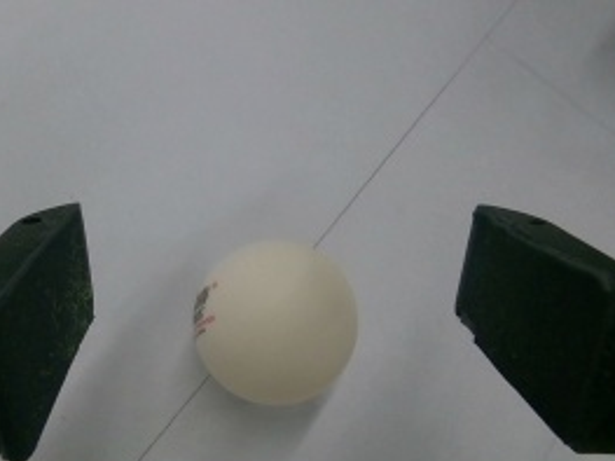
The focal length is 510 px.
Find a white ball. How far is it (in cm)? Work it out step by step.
Position in the image: (274, 307)
Edge pixels: (195, 322), (356, 322)
Span in pixels = 356 - 195 = 161 px
Real span ≈ 3.7 cm
Depth = focal length * real span / span in pixels = 510 * 3.7 / 161 = 11.7 cm
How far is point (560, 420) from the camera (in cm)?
8.2
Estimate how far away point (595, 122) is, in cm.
20.4
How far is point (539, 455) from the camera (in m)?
0.148
